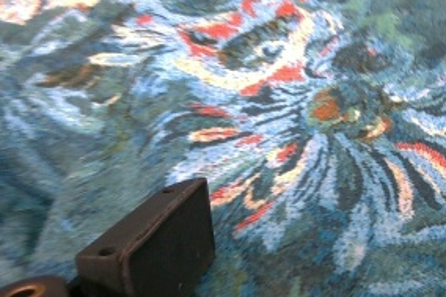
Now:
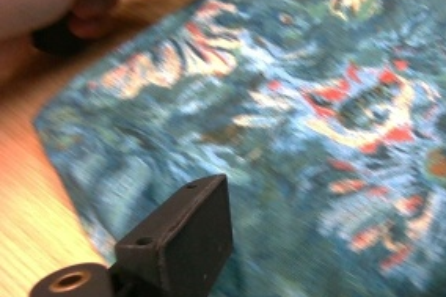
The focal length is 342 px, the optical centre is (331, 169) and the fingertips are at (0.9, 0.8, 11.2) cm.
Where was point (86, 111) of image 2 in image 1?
out of view
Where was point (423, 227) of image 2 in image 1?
[289, 178]
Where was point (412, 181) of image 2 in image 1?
[290, 126]
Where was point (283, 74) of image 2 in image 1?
[158, 8]
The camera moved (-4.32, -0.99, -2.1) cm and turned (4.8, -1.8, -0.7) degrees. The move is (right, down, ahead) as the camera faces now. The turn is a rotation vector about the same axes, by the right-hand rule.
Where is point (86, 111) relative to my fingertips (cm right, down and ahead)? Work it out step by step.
Match in image 1: out of view, so can't triangulate
Depth: about 16.3 cm
Right of the camera = (x - centre x) * depth / focal length = (86 - 331) * 16.3 / 342 = -11.7 cm
Down from the camera = (y - centre y) * depth / focal length = (111 - 169) * 16.3 / 342 = -2.8 cm
Offset = (right, down, depth) - fingertips = (-11.7, -2.8, 16.3) - (0.9, 0.8, 11.2) = (-12.6, -3.6, 5.1) cm
If I closed now, would that point be between the fingertips? no
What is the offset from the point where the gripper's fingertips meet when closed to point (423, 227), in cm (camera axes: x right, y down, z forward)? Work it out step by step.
Match in image 1: (289, 178)
Lens distortion: small
Corrected for the turn = (289, 178) rotated by (-4.8, 1.8, 0.7) degrees = (299, 206)
Disparity in x = 299 - 423 = -124 px
Pixels from centre = 299 - 331 = -32 px
Depth = (focal length * move right - pixels from centre * move ahead) / disparity = (342 * (-4.32) - (-32) * (-2.1)) / (-124) = (-1477.44 - 67.2) / (-124) = -1544.64 / (-124) = 12.5 cm
Right of the camera = (x - centre x) * depth / focal length = (423 - 331) * 12.5 / 342 = 3.4 cm
Down from the camera = (y - centre y) * depth / focal length = (227 - 169) * 12.5 / 342 = 2.1 cm
Offset = (right, down, depth) - fingertips = (3.4, 2.1, 12.5) - (0.9, 0.8, 11.2) = (2.5, 1.3, 1.3) cm
If I closed now, would that point be between the fingertips? maybe
